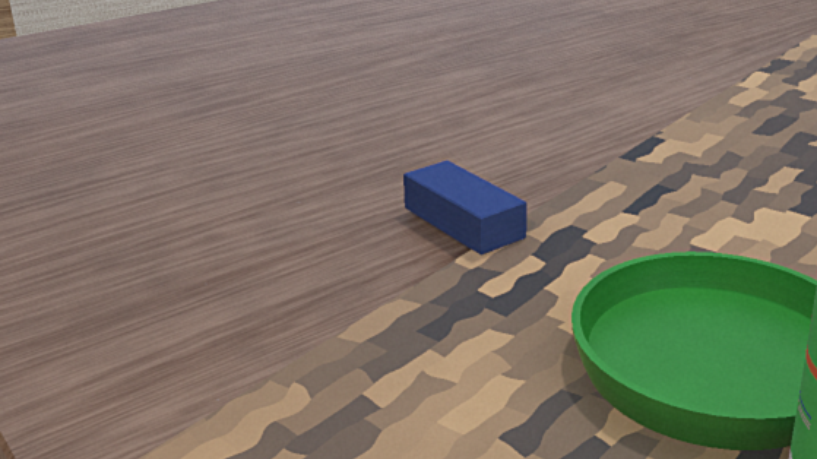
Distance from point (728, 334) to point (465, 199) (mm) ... 141
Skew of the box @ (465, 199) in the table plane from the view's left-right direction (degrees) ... 56
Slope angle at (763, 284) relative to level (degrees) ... 72
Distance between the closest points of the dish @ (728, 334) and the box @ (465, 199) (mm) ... 67
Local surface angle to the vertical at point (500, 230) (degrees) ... 0
